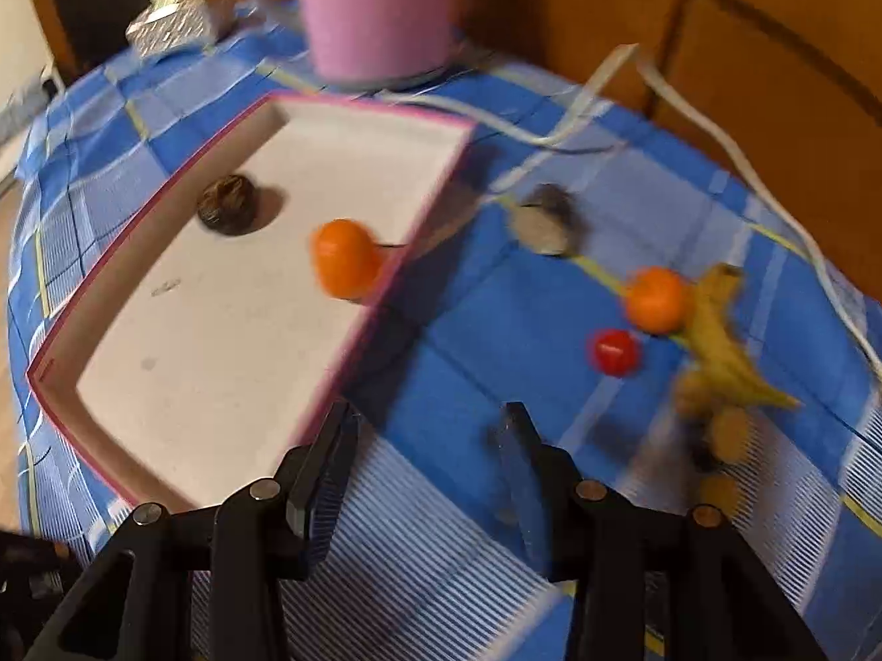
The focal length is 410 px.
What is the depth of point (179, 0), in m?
0.435
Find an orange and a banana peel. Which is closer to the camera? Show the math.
Orange: pixel (345, 255), depth ~ 19.5 cm
Banana peel: pixel (724, 362), depth ~ 16.7 cm
Depths: 16.7 < 19.5
Closer to the camera: banana peel
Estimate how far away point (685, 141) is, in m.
0.329
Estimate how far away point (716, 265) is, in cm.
22.3
